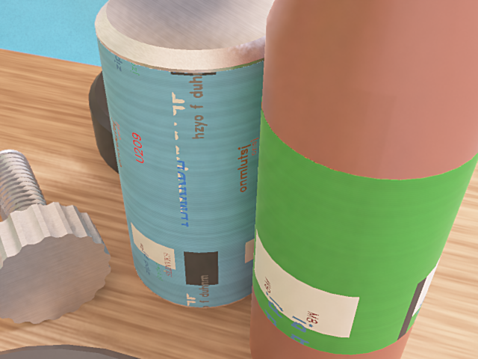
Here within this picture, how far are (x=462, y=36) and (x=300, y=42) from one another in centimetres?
3.3

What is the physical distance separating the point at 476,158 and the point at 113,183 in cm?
20.2

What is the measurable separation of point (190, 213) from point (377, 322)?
0.072m

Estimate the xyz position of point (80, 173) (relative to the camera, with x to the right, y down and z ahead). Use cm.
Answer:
(-8.6, -0.3, 30.4)

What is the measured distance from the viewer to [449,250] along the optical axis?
0.267m

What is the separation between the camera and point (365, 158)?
127 millimetres

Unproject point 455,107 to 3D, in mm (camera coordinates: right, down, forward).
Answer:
(46, -15, 119)

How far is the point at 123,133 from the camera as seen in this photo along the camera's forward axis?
0.188m

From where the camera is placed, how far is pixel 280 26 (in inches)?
5.05

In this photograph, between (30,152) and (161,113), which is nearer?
(161,113)

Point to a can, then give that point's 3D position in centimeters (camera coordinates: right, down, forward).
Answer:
(187, 139), at (-1.6, -1.3, 17.6)

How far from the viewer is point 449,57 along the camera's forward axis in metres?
0.113

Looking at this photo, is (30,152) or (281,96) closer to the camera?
(281,96)

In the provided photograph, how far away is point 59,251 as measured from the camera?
0.213m

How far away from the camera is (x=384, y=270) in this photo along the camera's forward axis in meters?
0.153

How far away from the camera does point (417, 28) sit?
0.361ft

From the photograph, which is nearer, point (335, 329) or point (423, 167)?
point (423, 167)

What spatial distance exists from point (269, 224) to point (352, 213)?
31 mm
